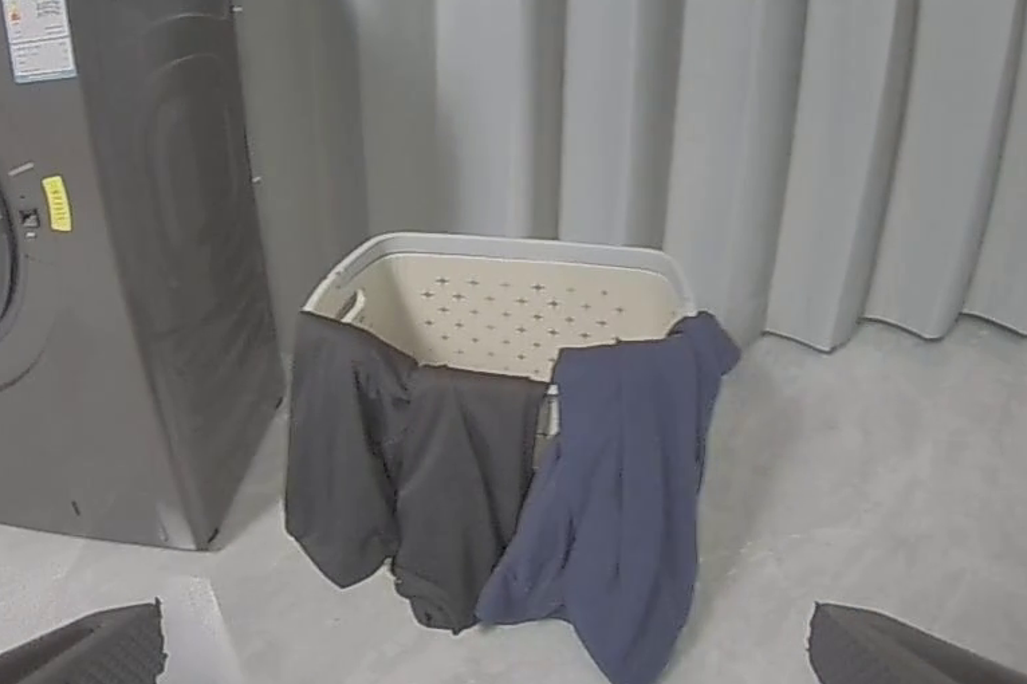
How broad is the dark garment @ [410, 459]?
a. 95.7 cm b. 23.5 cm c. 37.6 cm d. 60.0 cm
b.

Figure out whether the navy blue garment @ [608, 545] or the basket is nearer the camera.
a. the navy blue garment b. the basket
a.

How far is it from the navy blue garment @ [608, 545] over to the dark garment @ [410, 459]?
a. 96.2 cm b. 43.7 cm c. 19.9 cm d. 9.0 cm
c.

